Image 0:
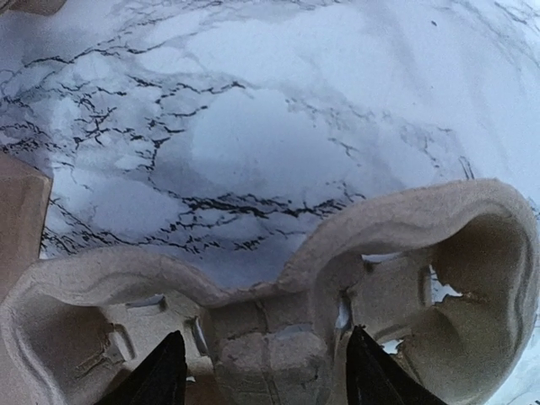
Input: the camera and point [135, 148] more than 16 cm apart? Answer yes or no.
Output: no
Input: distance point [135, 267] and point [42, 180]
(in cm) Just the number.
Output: 8.2
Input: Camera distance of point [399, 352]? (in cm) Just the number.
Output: 11.2
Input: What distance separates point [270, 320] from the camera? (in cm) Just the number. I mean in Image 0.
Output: 7.1
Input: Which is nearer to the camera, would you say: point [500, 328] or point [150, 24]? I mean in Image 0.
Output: point [500, 328]
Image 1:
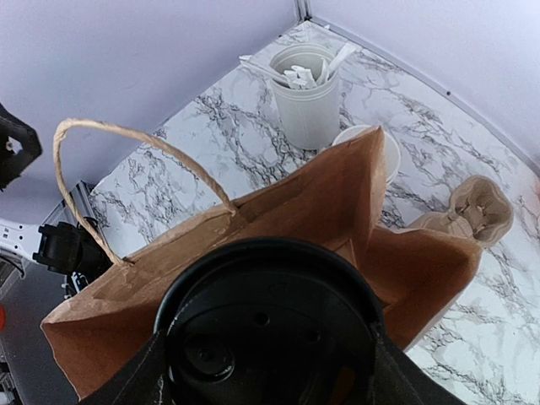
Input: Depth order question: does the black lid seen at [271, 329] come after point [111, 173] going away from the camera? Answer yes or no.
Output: no
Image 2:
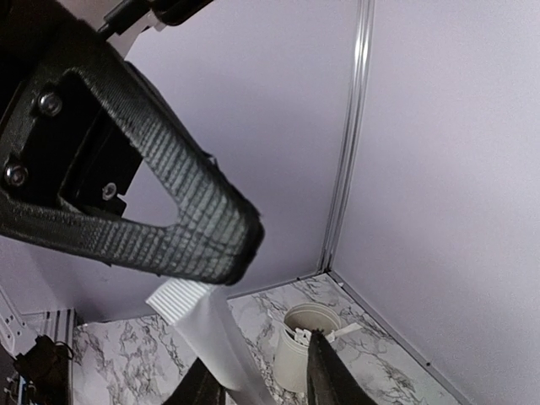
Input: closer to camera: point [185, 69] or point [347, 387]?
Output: point [347, 387]
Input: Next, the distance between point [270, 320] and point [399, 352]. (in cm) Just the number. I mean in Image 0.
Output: 8.4
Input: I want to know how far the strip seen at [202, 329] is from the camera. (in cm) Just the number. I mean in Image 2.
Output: 5.5
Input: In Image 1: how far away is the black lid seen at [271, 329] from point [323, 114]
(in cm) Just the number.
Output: 39.2
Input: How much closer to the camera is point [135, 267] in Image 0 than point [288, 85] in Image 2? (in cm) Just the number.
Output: 54.2
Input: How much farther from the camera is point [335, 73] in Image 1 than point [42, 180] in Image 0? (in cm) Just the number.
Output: 26.3
